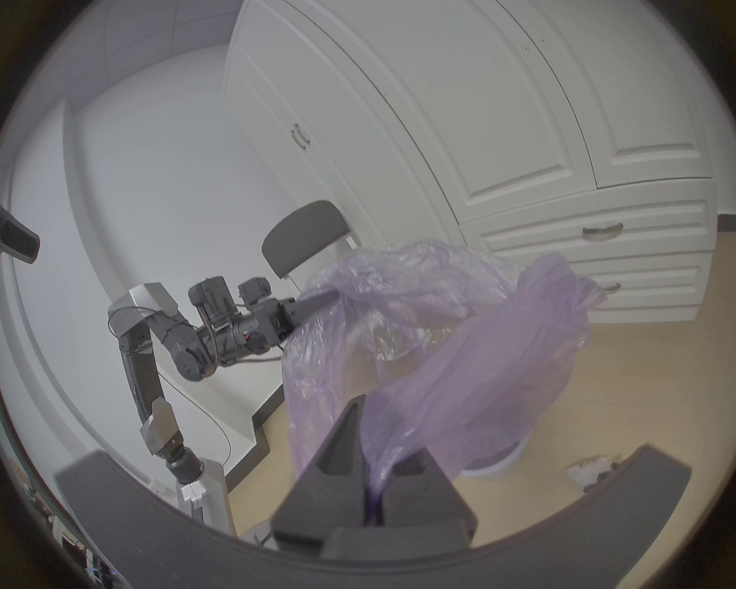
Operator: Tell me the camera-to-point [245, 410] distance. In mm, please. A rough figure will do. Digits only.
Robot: 1010
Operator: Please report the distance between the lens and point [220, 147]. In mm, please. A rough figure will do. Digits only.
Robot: 849
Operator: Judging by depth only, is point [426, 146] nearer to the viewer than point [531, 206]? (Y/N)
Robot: N
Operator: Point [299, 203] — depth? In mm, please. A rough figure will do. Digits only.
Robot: 1030
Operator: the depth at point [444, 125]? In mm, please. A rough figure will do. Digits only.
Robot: 391
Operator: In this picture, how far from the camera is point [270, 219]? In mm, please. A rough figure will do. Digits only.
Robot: 1071
